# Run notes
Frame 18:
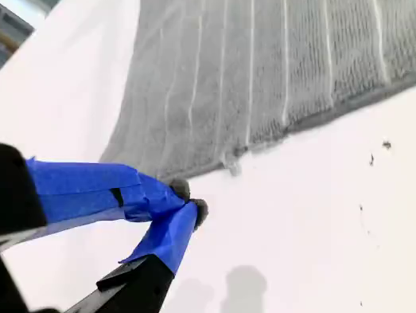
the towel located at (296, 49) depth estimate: 20 centimeters
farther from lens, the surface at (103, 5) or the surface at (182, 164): the surface at (103, 5)
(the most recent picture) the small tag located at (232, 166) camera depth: 20 centimeters
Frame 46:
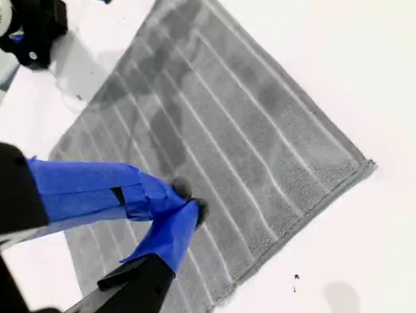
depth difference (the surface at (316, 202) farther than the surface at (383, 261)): 3 centimeters
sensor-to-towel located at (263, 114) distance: 28 centimeters
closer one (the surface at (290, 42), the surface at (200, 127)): the surface at (290, 42)
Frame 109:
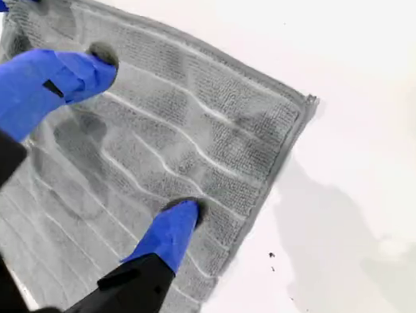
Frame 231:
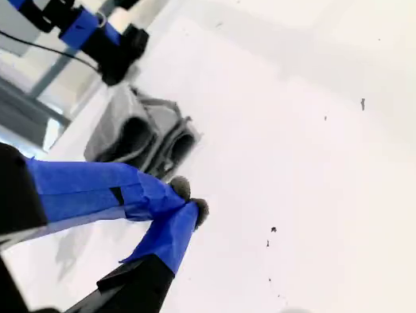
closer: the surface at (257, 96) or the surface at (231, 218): the surface at (231, 218)
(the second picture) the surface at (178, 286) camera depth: 30 centimeters
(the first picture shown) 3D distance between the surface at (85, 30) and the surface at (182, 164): 37 centimeters
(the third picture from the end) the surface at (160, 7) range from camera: 40 centimeters
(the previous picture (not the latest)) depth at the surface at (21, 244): 36 centimeters
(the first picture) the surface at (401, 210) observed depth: 13 centimeters
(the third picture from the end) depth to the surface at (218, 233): 28 centimeters
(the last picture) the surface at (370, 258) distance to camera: 16 centimeters
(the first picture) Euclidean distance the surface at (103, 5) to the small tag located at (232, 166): 40 centimeters
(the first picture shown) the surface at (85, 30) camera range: 51 centimeters
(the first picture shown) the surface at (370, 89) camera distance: 16 centimeters
